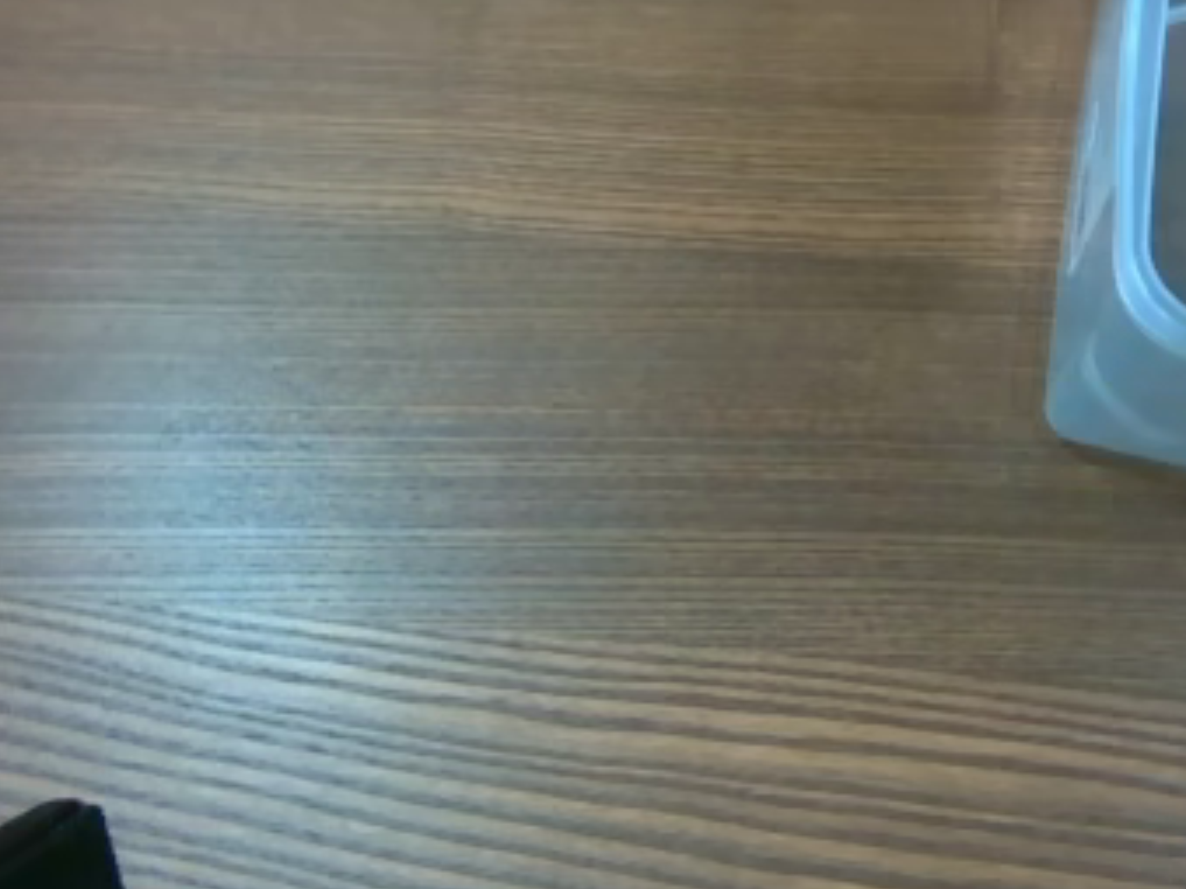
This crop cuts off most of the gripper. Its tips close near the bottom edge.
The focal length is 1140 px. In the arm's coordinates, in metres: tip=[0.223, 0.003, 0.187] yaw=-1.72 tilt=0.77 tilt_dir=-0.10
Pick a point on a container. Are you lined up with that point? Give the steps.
Container: at (1117, 281)
Going straight down, the gripper lands at: (705, 834)
Offset right in the picture ≈ 0.085 m
Offset up in the picture ≈ 0.106 m
Picture right, in the arm's axes = (cos(yaw), sin(yaw)) = (cos(-1.72), sin(-1.72)) = (-0.149, -0.989)
Picture up, in the arm's axes = (-sin(yaw), cos(yaw)) = (0.989, -0.149)
Move = offset right × picture right + offset up × picture up = 0.085 × (-0.149, -0.989) + 0.106 × (0.989, -0.149) = (0.092, -0.100) m
Goal = tip + move = (0.223, 0.003) + (0.092, -0.100) = (0.315, -0.097) m
Length of the move = √(0.092² + (-0.100)²) = 0.136 m
Lined up (within 0.02 m)? 0.136 ≥ 0.02, so no
